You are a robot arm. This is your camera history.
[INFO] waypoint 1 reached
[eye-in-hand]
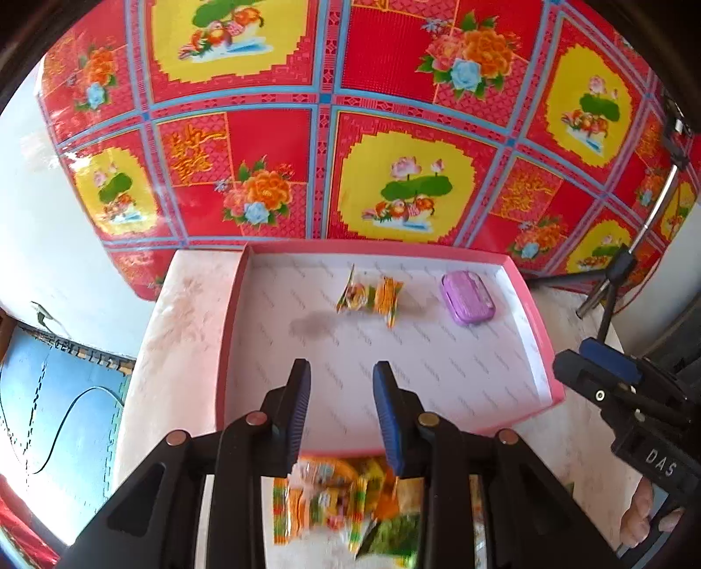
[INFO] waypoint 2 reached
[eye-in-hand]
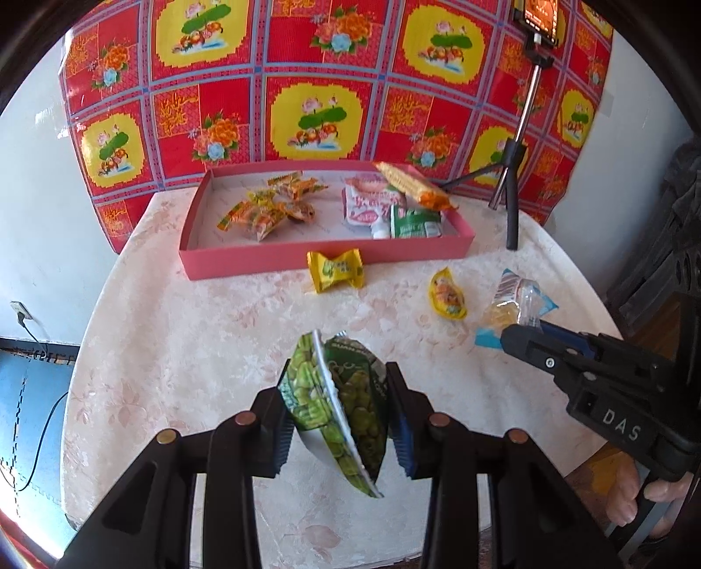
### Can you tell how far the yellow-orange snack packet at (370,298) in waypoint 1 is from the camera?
21.3 centimeters

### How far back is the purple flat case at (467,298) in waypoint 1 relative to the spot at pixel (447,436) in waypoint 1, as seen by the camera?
16.2 centimeters

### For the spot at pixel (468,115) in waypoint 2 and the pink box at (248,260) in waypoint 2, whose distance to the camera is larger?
the spot at pixel (468,115) in waypoint 2

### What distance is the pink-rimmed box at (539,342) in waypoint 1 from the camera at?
20.4 centimeters

